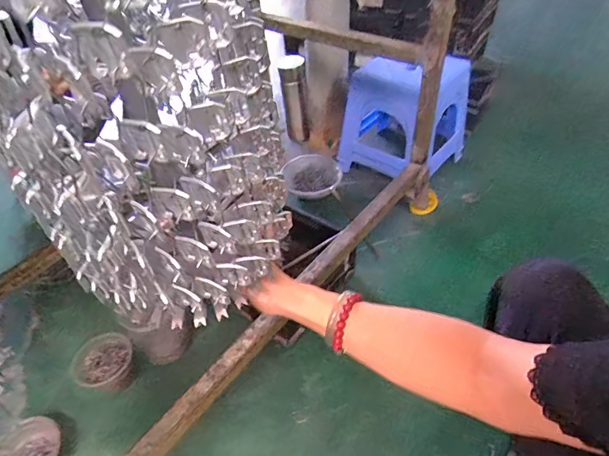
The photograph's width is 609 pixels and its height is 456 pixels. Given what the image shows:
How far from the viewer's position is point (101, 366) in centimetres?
75.3

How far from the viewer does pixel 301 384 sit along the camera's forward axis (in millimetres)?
768

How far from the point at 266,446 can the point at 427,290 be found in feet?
1.617

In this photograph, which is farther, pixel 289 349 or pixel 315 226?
pixel 315 226

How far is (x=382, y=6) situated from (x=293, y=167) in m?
0.803

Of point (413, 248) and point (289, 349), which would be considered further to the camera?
point (413, 248)

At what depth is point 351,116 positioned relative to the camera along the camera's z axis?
3.822 ft

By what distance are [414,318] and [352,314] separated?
2.52 inches

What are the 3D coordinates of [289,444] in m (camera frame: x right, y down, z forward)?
(-0.026, 0.364, 0.710)

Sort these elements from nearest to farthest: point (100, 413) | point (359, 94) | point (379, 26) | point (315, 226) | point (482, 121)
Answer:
point (100, 413) < point (315, 226) < point (359, 94) < point (482, 121) < point (379, 26)

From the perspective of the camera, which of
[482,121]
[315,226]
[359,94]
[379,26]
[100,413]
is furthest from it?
[379,26]

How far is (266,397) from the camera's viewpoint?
76.4 centimetres

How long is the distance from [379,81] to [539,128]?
0.591m

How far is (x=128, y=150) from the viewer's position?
0.280 meters

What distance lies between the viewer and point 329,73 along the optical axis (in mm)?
1054

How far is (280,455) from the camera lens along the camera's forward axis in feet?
2.293

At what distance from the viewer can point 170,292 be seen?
1.293 ft

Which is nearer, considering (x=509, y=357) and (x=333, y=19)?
(x=509, y=357)

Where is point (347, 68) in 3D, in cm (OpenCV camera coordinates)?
(10.5, -39.3, 100.9)

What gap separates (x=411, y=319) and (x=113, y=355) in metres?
0.595

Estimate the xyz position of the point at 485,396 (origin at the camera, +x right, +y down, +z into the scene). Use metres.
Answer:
(0.157, 0.146, 0.367)

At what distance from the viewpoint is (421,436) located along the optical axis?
0.684m

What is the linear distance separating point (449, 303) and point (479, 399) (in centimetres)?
63.6
